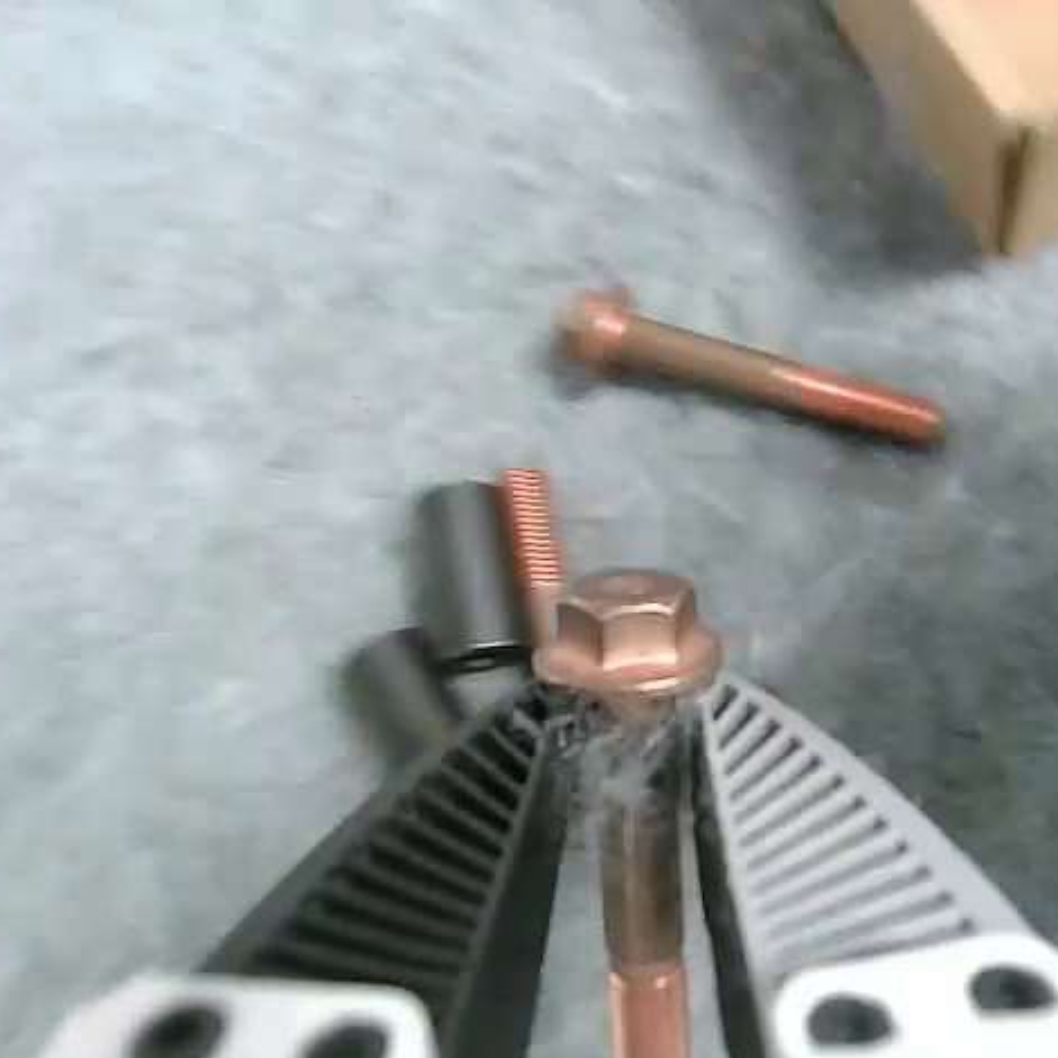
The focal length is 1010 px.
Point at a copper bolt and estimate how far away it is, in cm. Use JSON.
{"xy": [608, 336], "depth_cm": 19.7}
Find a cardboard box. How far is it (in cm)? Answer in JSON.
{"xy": [1054, 111], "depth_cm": 15.6}
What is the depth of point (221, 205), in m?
0.24
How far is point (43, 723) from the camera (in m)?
0.22
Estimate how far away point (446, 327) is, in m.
0.22
